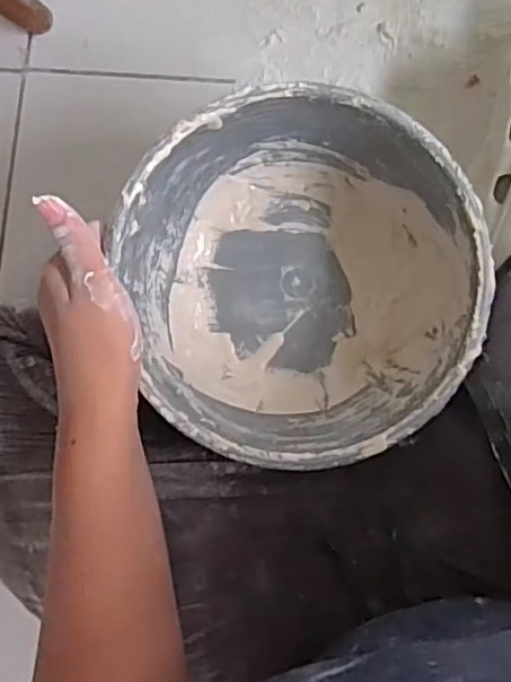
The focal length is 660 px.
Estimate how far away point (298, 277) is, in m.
0.40
